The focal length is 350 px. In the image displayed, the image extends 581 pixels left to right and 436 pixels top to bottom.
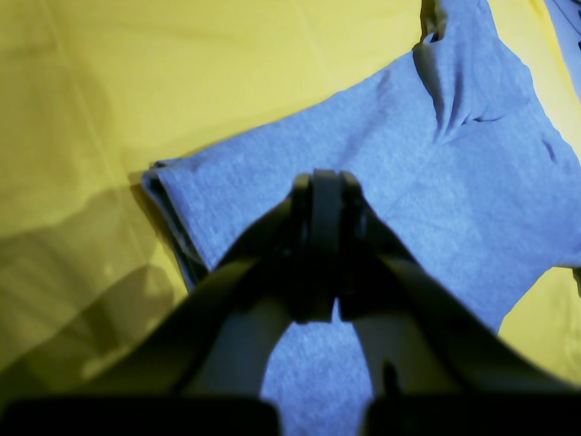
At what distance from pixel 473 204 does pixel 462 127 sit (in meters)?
0.108

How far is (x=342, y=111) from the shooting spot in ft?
1.085

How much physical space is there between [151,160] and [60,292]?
96 millimetres

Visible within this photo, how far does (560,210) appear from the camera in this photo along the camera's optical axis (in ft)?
1.716

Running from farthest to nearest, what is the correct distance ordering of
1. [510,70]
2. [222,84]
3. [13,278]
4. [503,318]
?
[510,70], [503,318], [222,84], [13,278]

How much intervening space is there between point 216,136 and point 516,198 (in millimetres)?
427

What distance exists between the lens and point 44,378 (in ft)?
0.653

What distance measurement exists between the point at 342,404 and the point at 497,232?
0.305 m

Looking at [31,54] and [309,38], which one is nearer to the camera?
[31,54]

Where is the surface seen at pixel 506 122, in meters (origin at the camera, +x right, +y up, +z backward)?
(0.335, 0.148, -0.521)

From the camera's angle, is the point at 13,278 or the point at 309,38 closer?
the point at 13,278

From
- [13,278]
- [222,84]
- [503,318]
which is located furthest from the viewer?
[503,318]

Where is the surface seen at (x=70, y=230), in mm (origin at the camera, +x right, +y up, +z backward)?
(-129, -7, -220)

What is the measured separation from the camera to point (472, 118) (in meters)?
0.447

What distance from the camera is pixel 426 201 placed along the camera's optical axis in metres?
0.375

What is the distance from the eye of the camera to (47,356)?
20.2 cm

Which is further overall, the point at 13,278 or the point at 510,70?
the point at 510,70

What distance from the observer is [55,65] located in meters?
0.237

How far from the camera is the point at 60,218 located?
0.219 m

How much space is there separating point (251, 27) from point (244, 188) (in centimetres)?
16.8

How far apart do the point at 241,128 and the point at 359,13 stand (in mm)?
223

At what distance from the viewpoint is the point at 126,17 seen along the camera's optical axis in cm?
26.6

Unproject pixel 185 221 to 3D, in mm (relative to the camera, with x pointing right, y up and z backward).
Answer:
(-58, -2, -206)
